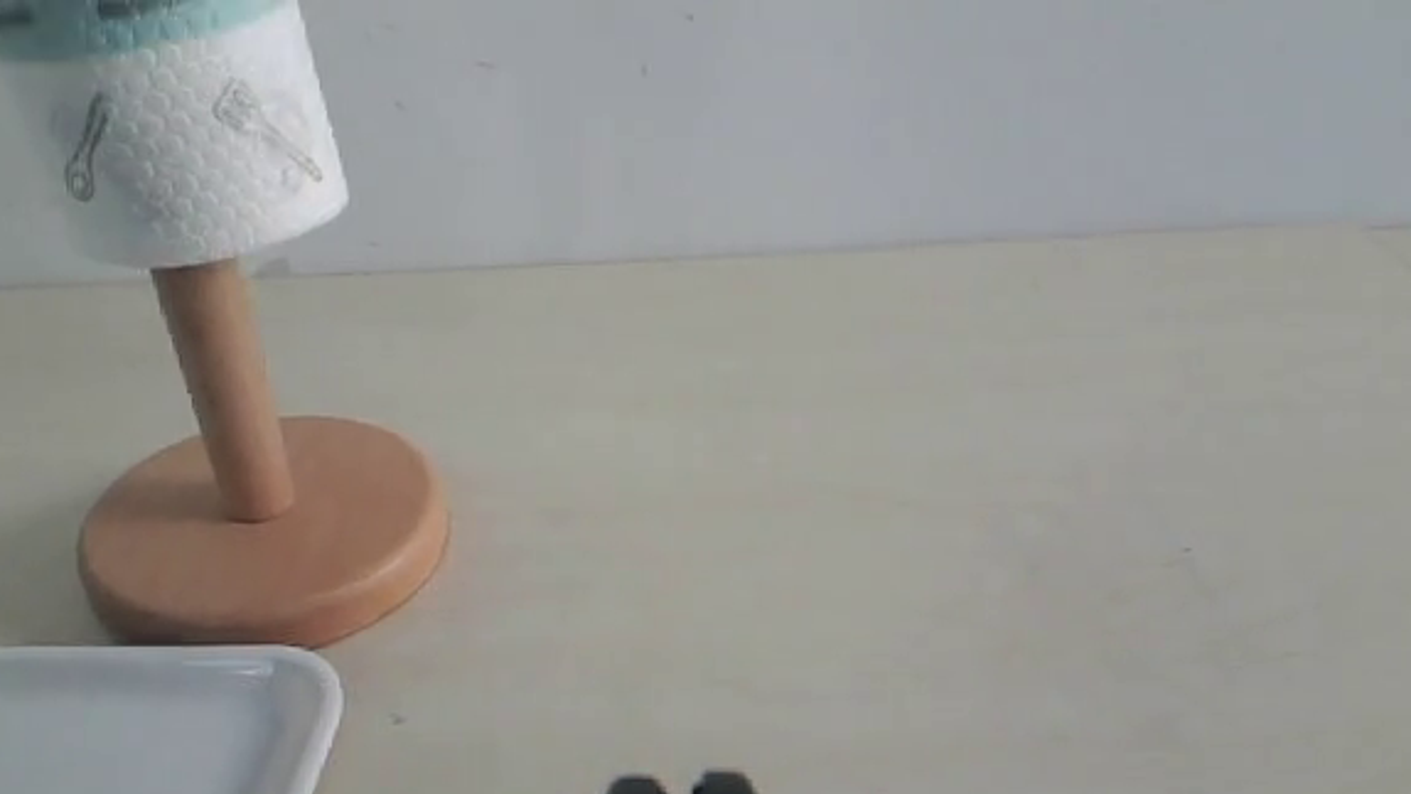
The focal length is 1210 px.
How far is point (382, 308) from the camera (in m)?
0.632
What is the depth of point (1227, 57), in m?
0.599
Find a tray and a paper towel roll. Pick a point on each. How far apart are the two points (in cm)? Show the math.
Tray: pixel (111, 780), depth: about 36.3 cm
Paper towel roll: pixel (178, 111), depth: about 33.0 cm
Difference in the image plane: about 19.0 cm
Depth difference = 36.3 - 33.0 = 3.3 cm
Straight-line distance = sqrt(difference in the image plane^2 + depth difference^2) = sqrt(19.0^2 + 3.3^2) = 19.3 cm
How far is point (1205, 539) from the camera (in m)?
0.435
